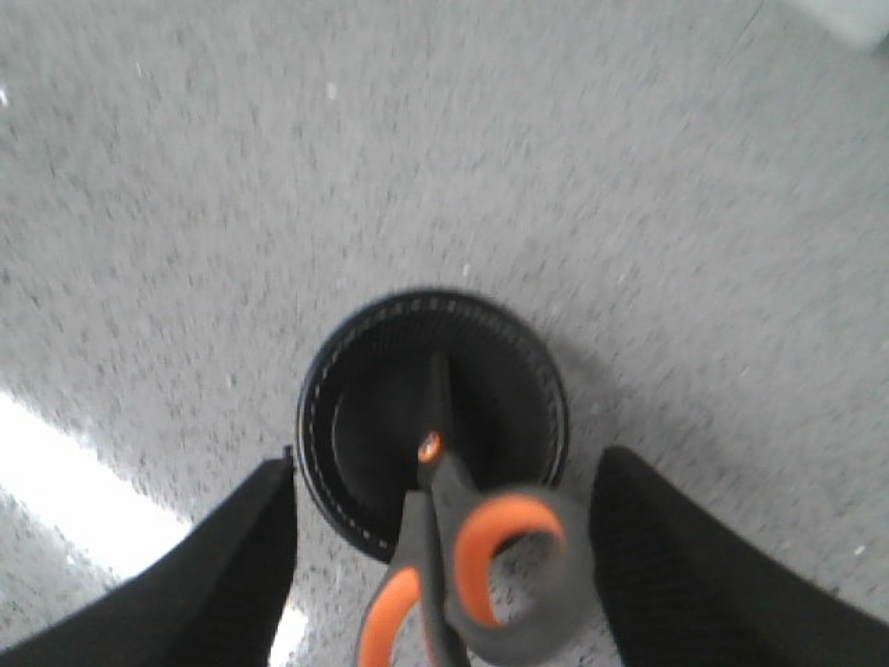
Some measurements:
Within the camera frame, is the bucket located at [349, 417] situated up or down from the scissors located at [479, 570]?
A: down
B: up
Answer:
B
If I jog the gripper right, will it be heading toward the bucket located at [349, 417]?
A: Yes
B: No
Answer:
B
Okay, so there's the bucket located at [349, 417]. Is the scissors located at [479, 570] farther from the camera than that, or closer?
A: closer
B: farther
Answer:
A
